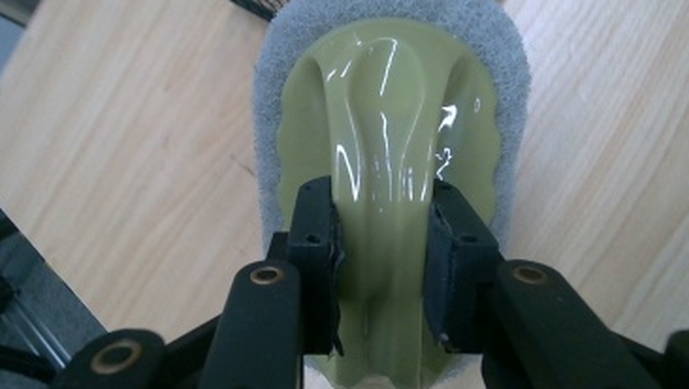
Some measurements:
Input: Could you check which is nearer to the camera, the point at 445,329 or the point at 55,168?
Output: the point at 445,329
Input: What's the depth of the point at 78,62 in this frame (centimetres)? A rough figure will do.
Output: about 33 centimetres
Input: the depth at the point at 170,190 (centimetres)? A rough figure will do.
Output: about 28 centimetres
Input: What is the distance between the point at 445,329 and the point at 347,140, measured point to point (centimetres)? A rough figure will do.
Output: about 4 centimetres
